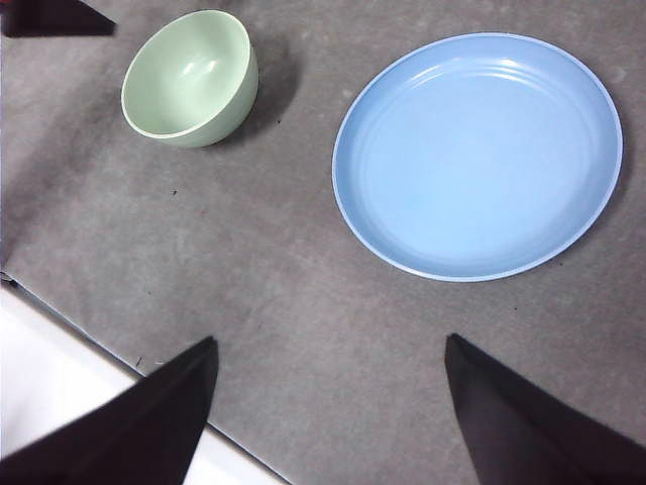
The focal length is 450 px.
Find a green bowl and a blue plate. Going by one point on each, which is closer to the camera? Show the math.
Green bowl: at (189, 90), depth: about 47.3 cm
Blue plate: at (476, 164), depth: about 34.7 cm
Compare the depths: 34.7 < 47.3
Closer to the camera: blue plate
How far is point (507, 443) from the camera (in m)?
0.088
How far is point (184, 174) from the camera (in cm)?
44.9
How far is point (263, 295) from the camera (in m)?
0.375
